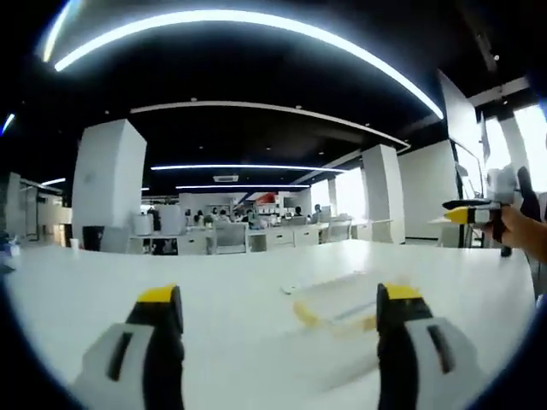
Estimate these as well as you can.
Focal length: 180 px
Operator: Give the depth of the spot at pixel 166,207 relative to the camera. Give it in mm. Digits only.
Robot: 2151
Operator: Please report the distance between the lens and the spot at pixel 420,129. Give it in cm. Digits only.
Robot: 312.7
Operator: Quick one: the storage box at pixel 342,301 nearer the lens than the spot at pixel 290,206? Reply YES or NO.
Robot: YES
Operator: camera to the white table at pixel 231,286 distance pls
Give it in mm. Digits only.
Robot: 476
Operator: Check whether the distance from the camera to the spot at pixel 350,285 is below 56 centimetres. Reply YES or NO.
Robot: YES
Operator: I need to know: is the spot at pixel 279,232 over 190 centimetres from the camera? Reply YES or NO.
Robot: YES
